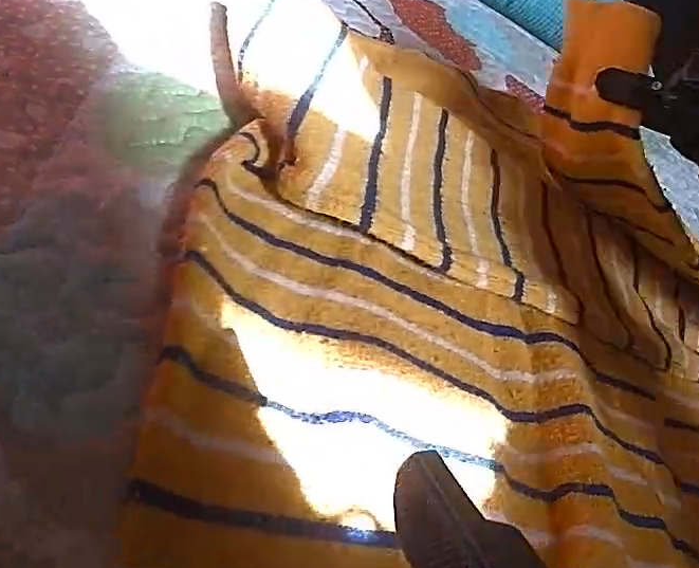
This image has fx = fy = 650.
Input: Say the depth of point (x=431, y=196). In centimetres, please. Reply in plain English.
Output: Around 31.5 cm.
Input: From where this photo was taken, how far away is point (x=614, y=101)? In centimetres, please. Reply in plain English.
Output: 30.5 cm or so.
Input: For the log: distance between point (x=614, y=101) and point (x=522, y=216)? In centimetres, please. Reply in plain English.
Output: Roughly 8.3 cm.
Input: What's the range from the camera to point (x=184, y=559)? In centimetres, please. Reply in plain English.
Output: Around 15.3 cm.
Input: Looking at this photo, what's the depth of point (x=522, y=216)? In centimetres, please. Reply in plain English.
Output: It's about 35.2 cm away.
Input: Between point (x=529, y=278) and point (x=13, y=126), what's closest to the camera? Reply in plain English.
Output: It looks like point (x=13, y=126) is nearer.
